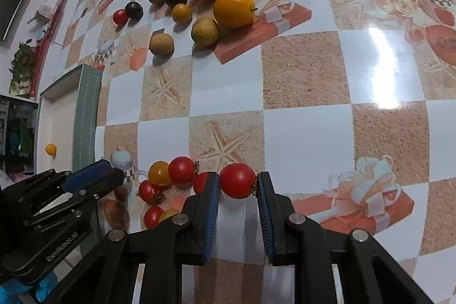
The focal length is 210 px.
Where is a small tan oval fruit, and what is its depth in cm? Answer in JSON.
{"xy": [160, 45], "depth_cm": 19.0}
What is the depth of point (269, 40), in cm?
16.9
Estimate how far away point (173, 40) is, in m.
0.197
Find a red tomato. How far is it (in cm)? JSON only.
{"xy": [237, 179], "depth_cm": 11.8}
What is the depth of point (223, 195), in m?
0.165
